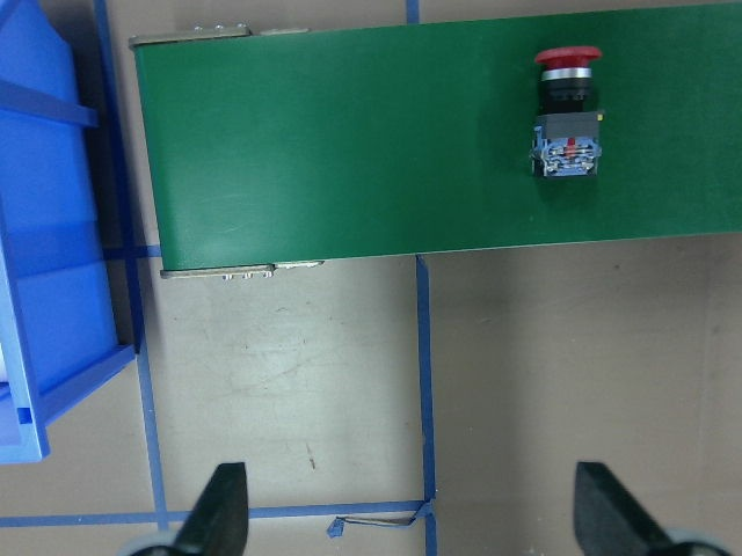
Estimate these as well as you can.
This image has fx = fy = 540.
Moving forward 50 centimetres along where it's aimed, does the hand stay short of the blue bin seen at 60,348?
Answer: No.
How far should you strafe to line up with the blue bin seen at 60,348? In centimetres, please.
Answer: 23 left
